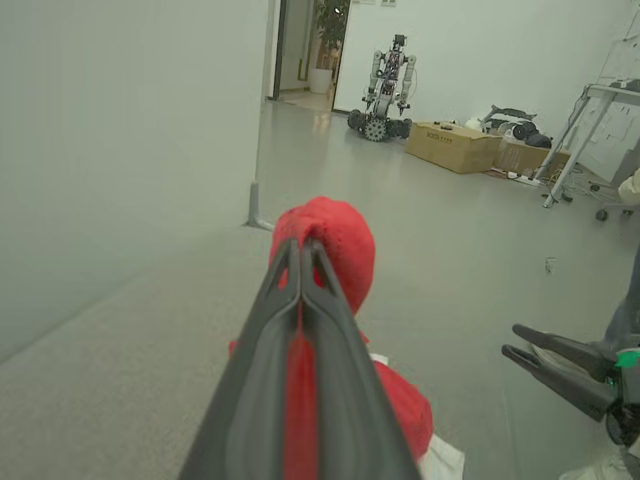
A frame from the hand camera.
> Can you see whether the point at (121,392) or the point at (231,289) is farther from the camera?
The point at (231,289) is deeper.
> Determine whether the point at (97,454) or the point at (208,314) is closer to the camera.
The point at (97,454) is the nearer one.
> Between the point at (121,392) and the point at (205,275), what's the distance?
Roughly 8.9 inches.
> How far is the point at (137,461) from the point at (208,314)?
About 7.7 inches apart.
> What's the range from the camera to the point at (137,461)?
It's roughly 9.0 inches from the lens.
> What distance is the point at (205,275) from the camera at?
I'd estimate 19.1 inches.
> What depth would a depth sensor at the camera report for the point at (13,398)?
9.3 inches from the camera.
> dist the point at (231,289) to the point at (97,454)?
I get 10.5 inches.
